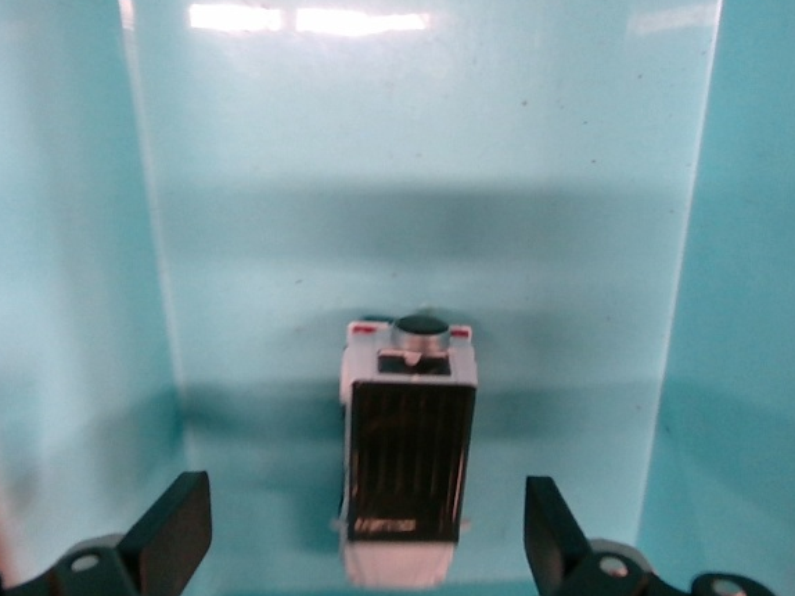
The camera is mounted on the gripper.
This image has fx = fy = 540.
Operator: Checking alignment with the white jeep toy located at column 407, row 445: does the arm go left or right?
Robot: I'd say right.
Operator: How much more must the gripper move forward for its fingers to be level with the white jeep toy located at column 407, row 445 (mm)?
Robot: I'd say 25 mm.
